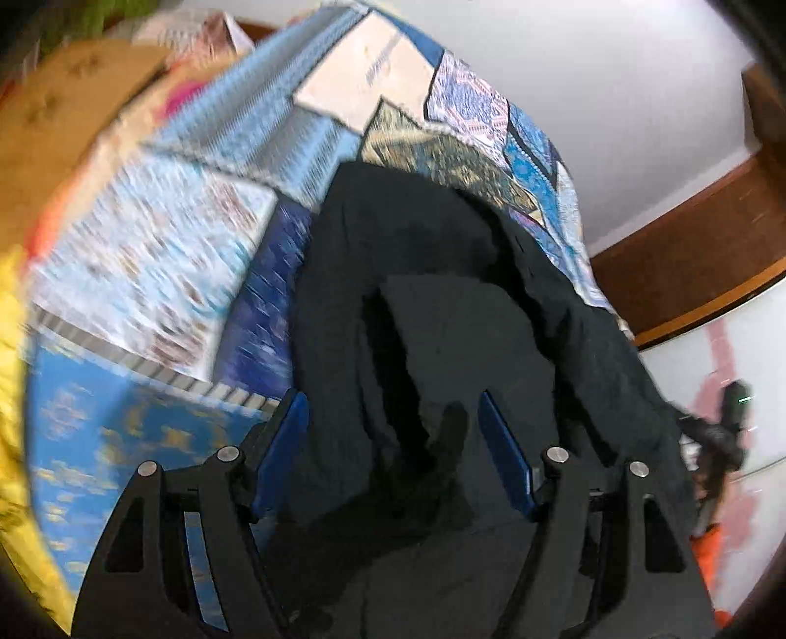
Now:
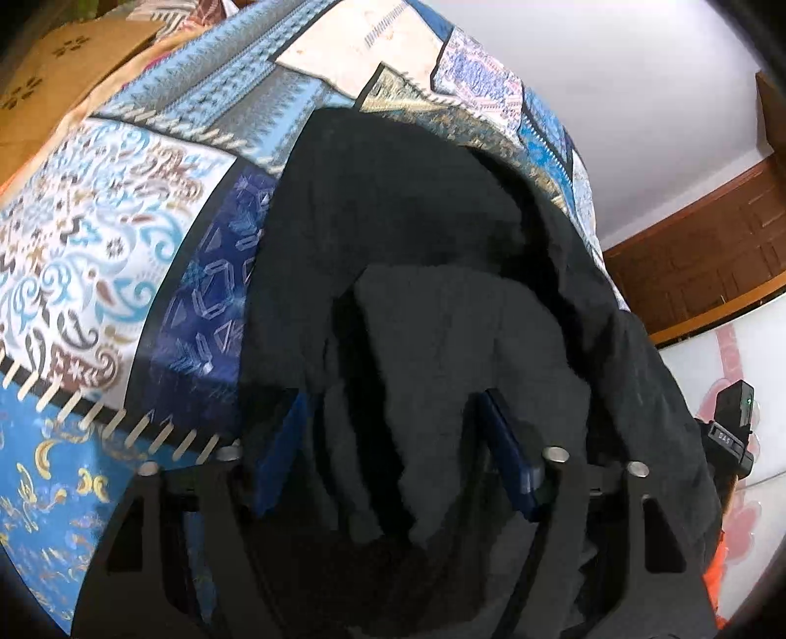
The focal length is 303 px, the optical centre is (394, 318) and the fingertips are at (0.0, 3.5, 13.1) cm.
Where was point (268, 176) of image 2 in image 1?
[302, 208]
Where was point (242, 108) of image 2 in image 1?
[272, 147]
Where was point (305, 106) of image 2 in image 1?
[321, 144]
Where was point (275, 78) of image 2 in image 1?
[294, 118]
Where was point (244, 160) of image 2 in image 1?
[282, 195]
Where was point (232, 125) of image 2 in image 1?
[267, 164]
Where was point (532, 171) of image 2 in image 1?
[512, 191]
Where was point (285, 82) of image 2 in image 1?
[302, 121]
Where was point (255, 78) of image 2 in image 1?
[278, 119]
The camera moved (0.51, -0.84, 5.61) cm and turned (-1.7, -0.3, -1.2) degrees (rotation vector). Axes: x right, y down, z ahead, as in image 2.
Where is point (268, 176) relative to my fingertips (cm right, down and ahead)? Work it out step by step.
In image 1: (302, 208)
Lens distortion: too large to triangulate
Estimated depth ≈ 14.3 cm
Right of the camera ≈ -6.9 cm
Down from the camera ≈ -7.8 cm
Offset = (right, down, depth) − fingertips = (-6.9, -7.8, 14.3) − (0.0, 3.5, 13.1) = (-6.9, -11.3, 1.2) cm
If I closed now, would that point be between the fingertips? no
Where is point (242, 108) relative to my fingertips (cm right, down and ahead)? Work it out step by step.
In image 1: (272, 147)
Lens distortion: too large to triangulate
Estimated depth ≈ 15.1 cm
Right of the camera ≈ -10.5 cm
Down from the camera ≈ -14.4 cm
Offset = (right, down, depth) − fingertips = (-10.5, -14.4, 15.1) − (0.0, 3.5, 13.1) = (-10.5, -17.9, 2.0) cm
If I closed now, would that point be between the fingertips? no
